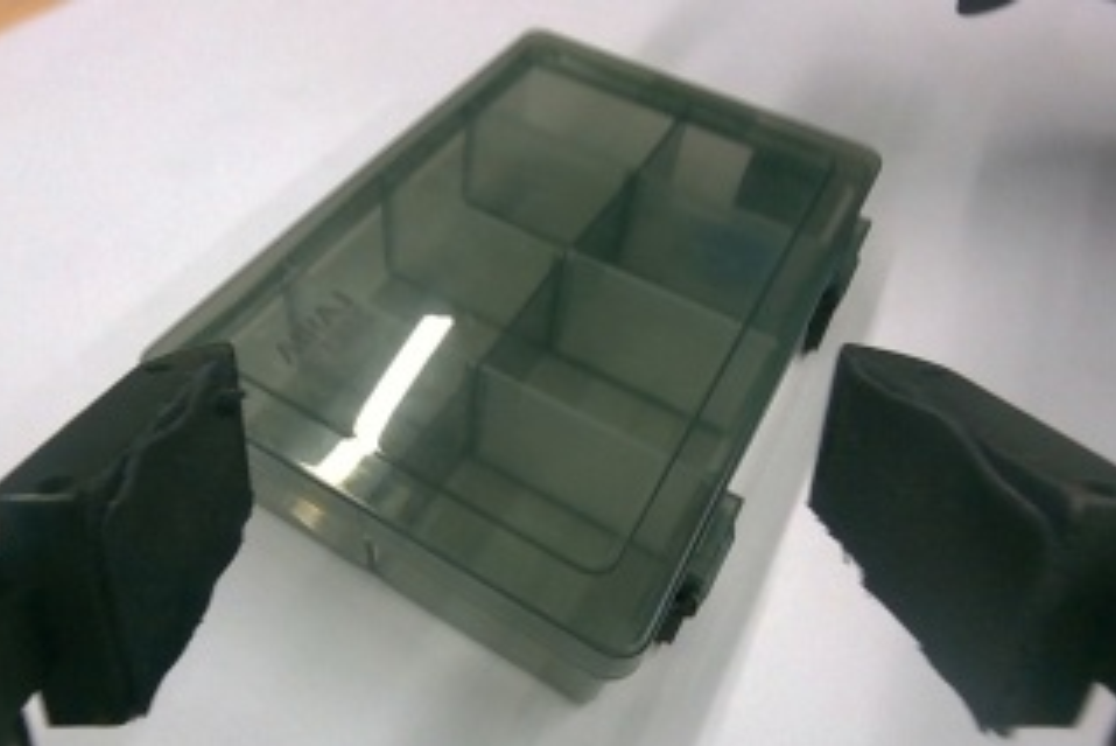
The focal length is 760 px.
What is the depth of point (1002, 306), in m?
0.279
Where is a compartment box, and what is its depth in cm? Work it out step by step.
Position in the image: (523, 323)
Edge pixels: (338, 190), (747, 440)
Apparent span = sqrt((747 - 338)^2 + (440 - 190)^2) = 479 px
Physical span ≈ 13.6 cm
Depth = focal length * physical span / apparent span = 760 * 13.6 / 479 = 21.6 cm
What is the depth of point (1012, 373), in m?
0.259
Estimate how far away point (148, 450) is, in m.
0.077
